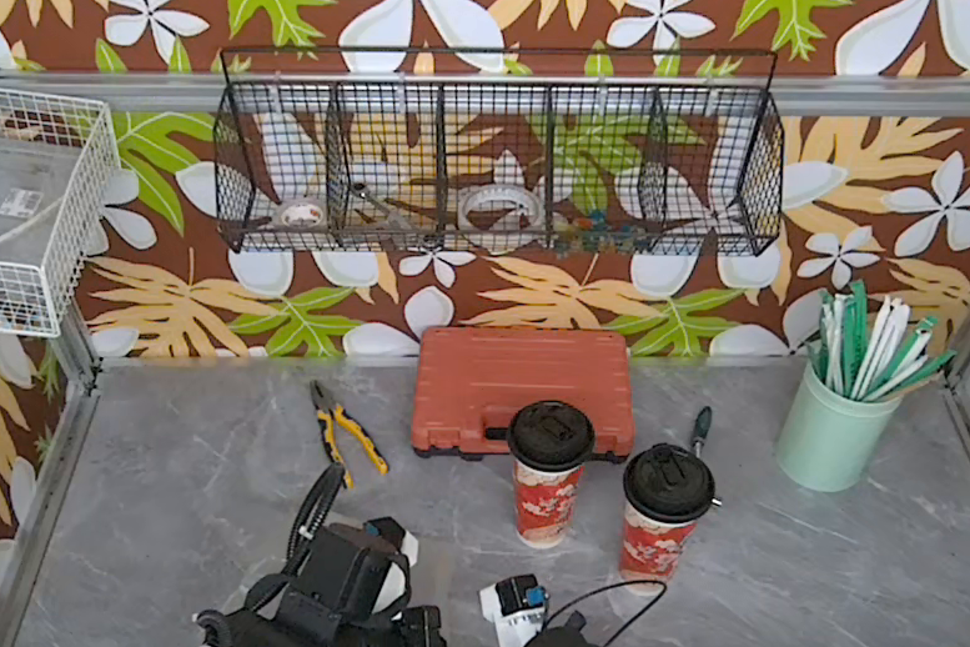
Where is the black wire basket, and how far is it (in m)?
(338, 148), 0.982 m
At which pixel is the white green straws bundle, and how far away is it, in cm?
(865, 345), 102.4 cm
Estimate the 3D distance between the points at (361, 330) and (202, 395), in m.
0.226
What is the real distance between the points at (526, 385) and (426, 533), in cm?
23.0
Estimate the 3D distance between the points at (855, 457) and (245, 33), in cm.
81.6
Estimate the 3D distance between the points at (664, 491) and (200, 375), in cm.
67.5
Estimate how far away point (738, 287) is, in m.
1.177
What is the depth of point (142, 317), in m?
1.221
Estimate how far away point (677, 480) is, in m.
0.886
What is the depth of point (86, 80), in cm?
95.9
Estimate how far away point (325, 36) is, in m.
0.918
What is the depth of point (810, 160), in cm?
103.1
